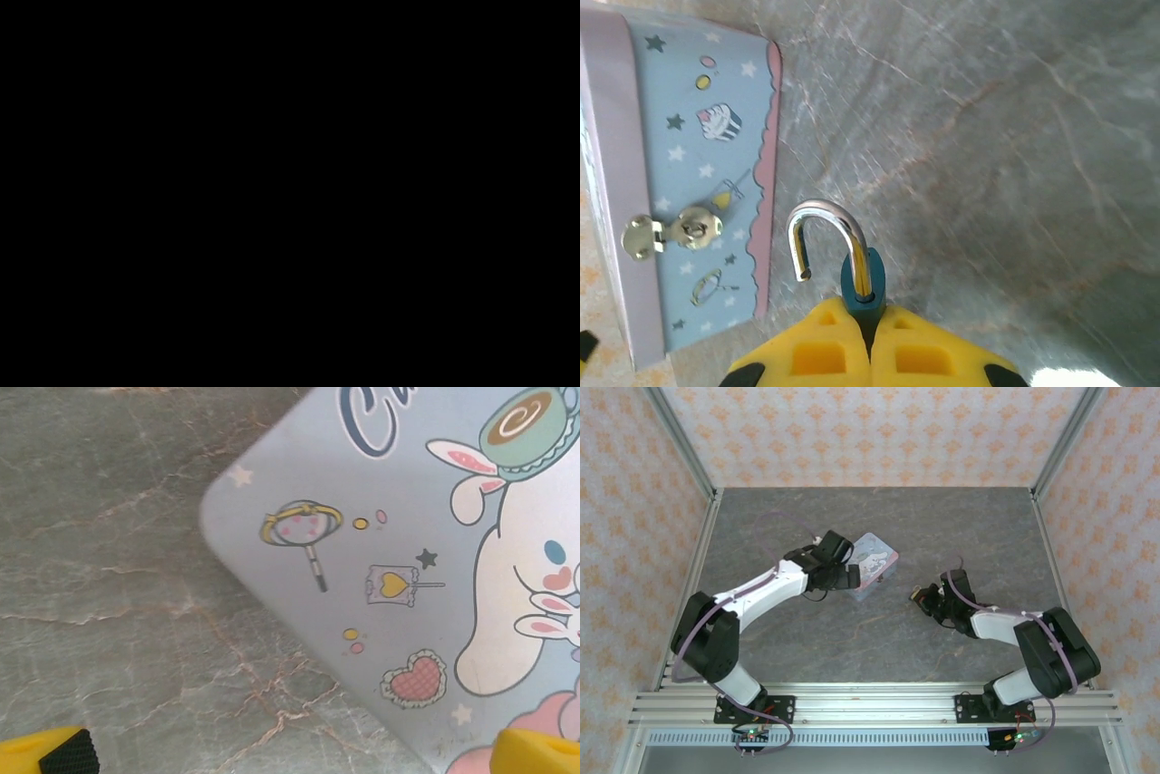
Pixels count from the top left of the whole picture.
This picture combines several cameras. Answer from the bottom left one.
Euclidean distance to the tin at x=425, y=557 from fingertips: 6 cm.
